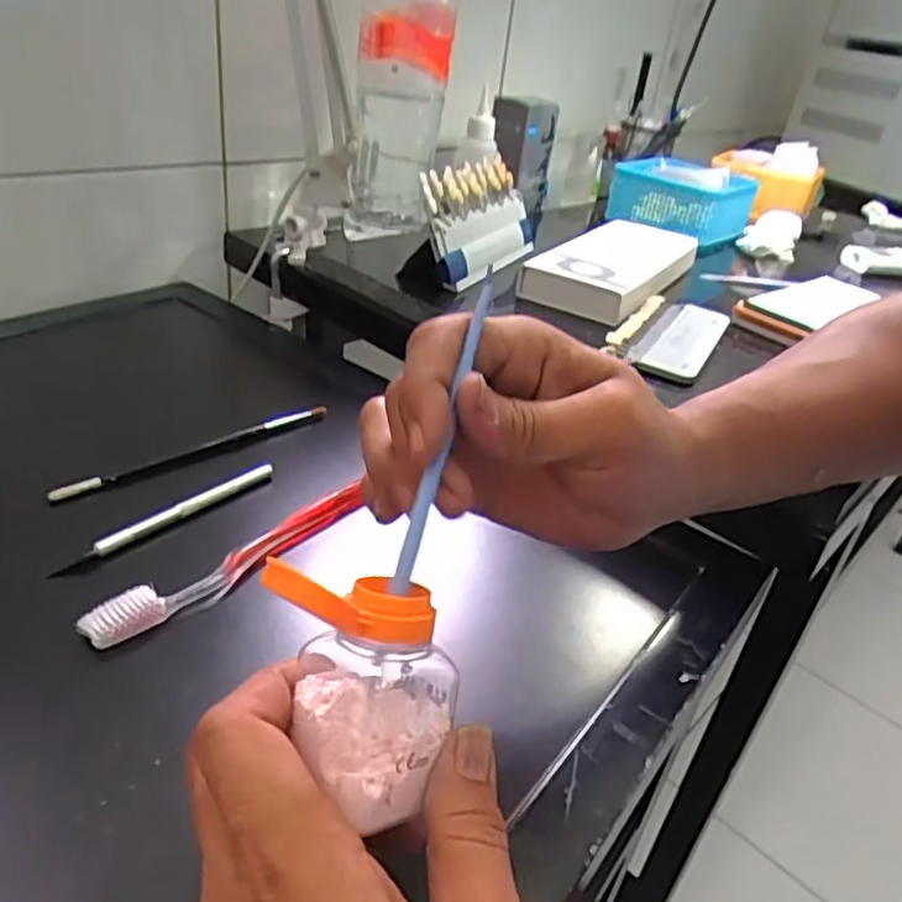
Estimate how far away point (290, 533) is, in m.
0.386
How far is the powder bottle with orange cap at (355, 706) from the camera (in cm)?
22.6
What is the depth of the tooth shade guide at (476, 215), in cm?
62.8
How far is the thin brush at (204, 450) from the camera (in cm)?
47.3
